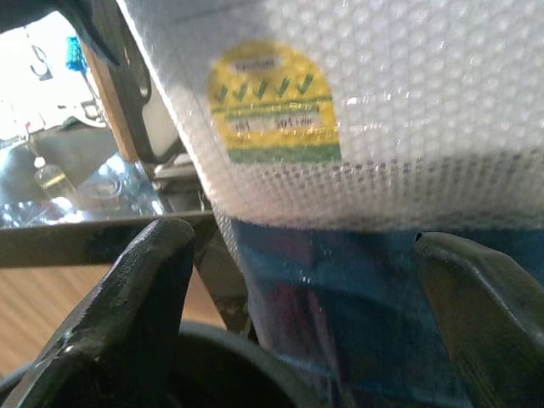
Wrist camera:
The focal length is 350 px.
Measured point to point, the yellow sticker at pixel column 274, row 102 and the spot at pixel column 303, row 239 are 128 millimeters apart.
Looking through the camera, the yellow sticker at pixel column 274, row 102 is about 208 millimeters away.
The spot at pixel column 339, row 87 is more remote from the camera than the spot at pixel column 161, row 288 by 117 millimeters.
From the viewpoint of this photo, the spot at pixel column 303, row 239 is 294 millimeters away.
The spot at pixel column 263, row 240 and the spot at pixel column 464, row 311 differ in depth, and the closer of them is the spot at pixel column 464, row 311.
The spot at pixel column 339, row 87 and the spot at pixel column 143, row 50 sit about 129 millimeters from each other.
